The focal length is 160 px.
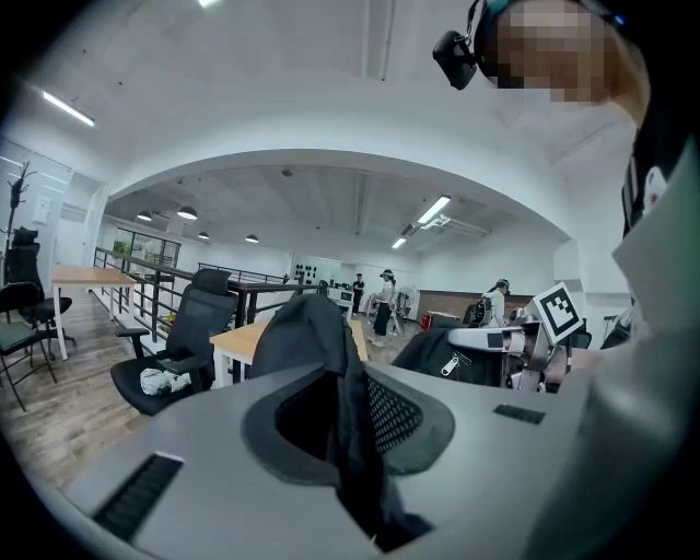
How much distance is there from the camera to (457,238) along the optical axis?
14.618ft

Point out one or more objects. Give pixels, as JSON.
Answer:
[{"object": "black strap", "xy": [353, 436]}]

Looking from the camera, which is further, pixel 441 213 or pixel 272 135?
pixel 441 213

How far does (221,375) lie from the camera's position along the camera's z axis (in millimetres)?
682

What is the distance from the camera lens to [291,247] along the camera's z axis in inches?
232.39

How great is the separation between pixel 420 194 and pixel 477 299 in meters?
2.890

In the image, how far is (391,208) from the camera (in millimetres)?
4451

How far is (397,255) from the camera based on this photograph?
6075 mm

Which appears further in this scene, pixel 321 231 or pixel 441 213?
pixel 321 231

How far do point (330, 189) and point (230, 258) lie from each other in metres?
4.779

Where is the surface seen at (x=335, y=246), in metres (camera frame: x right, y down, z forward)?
(-0.497, -1.267, 5.994)

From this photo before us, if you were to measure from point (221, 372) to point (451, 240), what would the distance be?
604.1 centimetres

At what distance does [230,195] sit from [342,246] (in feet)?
14.294

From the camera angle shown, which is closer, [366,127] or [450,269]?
[366,127]

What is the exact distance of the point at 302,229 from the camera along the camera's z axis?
5960mm

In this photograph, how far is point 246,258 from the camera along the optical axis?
5758 mm

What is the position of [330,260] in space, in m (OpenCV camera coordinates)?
(-0.651, -0.731, 5.954)

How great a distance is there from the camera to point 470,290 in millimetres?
3696
